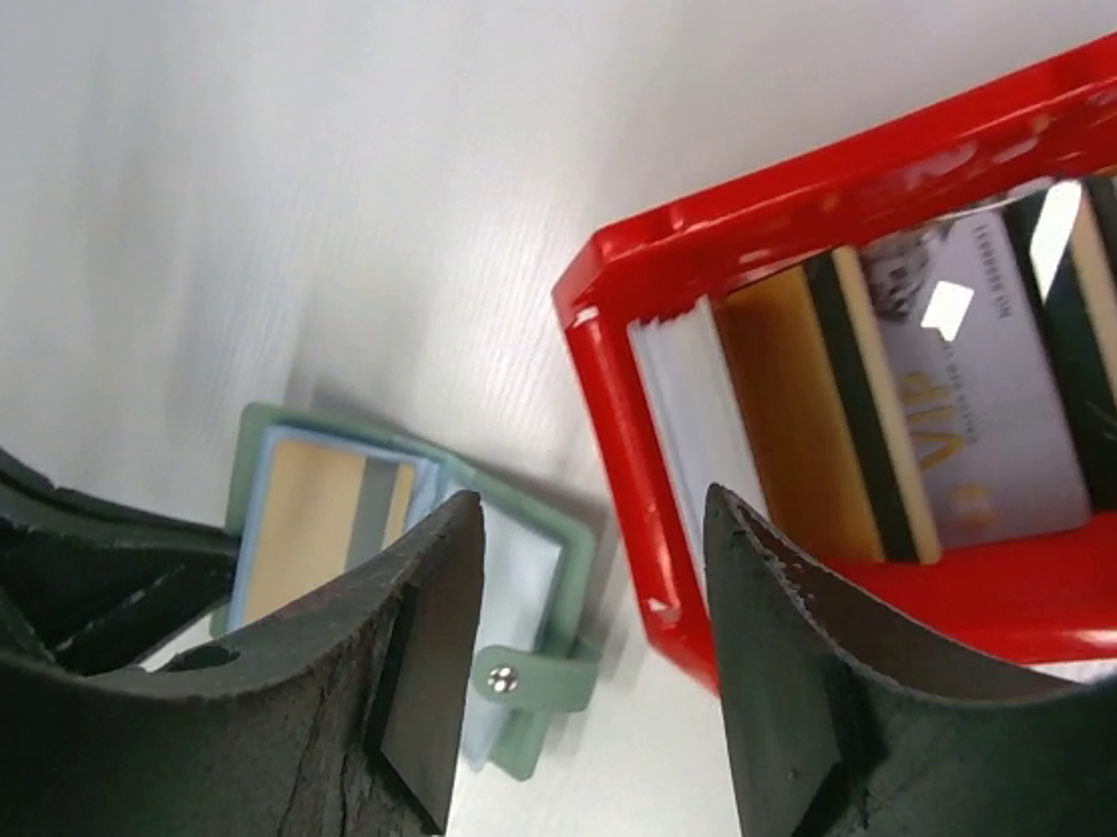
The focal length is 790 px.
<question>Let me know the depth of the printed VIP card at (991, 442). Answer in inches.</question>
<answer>8.0in</answer>
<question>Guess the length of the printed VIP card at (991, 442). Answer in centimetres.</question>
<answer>8.5cm</answer>
